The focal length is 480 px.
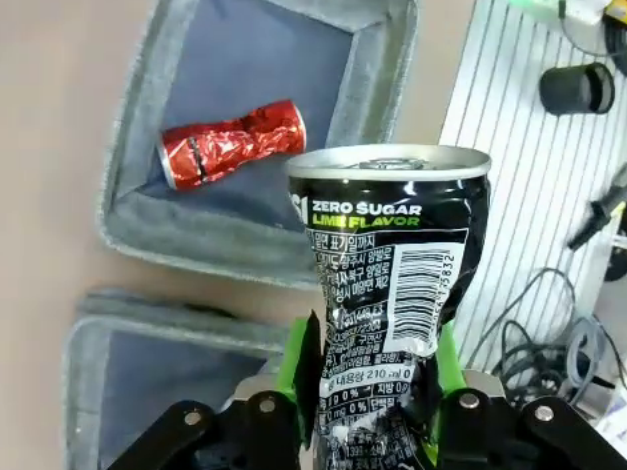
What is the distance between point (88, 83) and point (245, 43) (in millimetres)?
150

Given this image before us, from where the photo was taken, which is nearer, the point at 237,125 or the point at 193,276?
the point at 237,125

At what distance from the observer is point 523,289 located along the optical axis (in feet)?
2.336

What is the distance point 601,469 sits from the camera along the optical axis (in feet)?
0.257

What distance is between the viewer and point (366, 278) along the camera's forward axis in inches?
4.53

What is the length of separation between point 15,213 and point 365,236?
41.1 cm

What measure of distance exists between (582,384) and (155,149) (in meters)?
0.805

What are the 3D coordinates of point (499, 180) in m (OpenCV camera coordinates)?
(0.274, -0.080, 0.671)

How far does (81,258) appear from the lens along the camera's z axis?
16.57 inches

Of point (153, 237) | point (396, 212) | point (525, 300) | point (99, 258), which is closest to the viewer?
point (396, 212)

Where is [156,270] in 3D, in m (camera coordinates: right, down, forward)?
(-0.148, 0.034, 0.439)

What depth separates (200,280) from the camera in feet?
1.479

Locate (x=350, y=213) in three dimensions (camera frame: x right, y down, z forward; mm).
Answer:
(9, -5, 111)

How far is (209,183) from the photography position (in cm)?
43.0

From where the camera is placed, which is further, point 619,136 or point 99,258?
point 619,136

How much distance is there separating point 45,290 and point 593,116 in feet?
2.694

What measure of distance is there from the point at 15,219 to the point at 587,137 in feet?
2.662

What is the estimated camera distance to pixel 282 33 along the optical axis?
42.3 centimetres

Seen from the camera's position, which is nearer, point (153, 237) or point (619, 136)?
point (153, 237)

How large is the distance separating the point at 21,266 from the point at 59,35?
0.220m

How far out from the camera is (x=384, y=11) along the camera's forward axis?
428 millimetres

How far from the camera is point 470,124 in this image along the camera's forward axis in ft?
2.134

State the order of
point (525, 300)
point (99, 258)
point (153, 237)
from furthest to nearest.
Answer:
1. point (525, 300)
2. point (99, 258)
3. point (153, 237)
